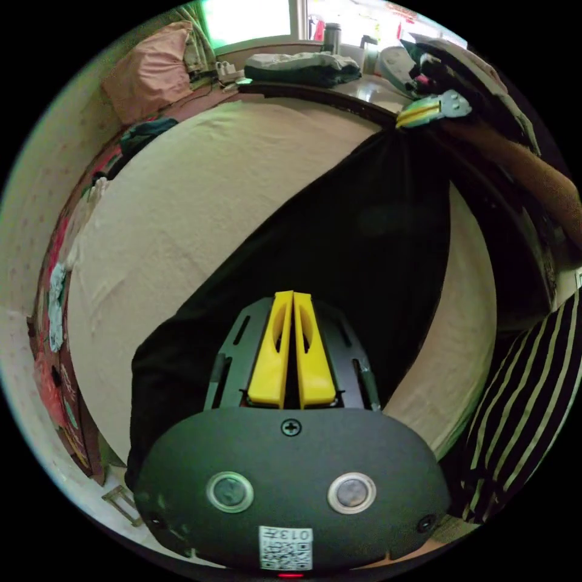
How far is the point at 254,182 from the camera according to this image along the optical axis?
0.252 metres

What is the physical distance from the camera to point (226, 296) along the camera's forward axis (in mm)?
214

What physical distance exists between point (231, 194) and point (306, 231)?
0.487 ft

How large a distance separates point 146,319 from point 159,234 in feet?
0.502

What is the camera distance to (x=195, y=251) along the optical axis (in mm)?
235

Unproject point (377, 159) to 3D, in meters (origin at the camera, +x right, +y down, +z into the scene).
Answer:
(0.172, -0.277, 0.256)

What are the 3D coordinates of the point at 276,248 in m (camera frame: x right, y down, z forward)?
(-0.023, -0.065, 0.229)

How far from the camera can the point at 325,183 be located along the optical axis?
0.800ft

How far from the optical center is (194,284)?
226mm

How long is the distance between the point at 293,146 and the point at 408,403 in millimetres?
498

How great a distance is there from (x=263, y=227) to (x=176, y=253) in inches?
5.91

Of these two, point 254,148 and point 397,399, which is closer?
point 397,399

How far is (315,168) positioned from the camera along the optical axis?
0.255m

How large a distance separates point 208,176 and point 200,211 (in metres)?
0.086

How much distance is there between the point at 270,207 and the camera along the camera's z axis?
242mm

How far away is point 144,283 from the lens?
230 millimetres

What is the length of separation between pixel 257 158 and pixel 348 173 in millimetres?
175

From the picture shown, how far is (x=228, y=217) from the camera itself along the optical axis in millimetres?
242

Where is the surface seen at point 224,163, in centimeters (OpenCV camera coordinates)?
(-13.8, -26.1, 26.3)
